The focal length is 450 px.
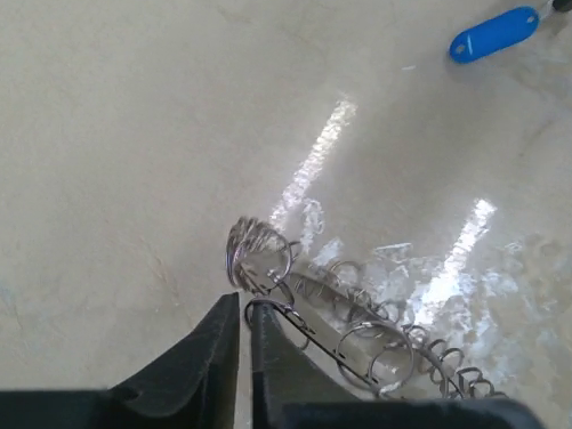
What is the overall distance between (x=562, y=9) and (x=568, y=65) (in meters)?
0.061

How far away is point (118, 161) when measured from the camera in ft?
0.889

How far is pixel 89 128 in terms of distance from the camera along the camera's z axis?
27.4 centimetres

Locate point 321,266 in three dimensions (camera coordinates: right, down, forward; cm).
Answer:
(2.1, 3.1, 26.4)

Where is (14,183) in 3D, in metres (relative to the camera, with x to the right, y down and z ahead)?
(-0.167, -0.019, 0.266)

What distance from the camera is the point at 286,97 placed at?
0.925 ft

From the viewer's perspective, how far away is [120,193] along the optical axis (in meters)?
0.268

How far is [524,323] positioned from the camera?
0.263m

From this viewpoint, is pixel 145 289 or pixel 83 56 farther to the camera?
pixel 83 56

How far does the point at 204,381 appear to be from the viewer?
0.258 ft

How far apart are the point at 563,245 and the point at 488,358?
83 millimetres

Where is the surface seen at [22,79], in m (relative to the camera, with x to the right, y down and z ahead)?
(-0.168, -0.086, 0.278)

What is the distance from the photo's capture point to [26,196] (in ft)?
0.870

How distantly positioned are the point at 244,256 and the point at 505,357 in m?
0.163

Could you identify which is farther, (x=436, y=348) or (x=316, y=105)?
(x=316, y=105)

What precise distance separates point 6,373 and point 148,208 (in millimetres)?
126

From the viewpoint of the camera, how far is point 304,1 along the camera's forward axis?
0.294 metres

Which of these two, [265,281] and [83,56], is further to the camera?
[83,56]

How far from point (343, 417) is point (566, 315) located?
11.29 inches

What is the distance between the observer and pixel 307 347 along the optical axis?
10.10 inches

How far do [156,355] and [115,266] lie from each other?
0.058 m
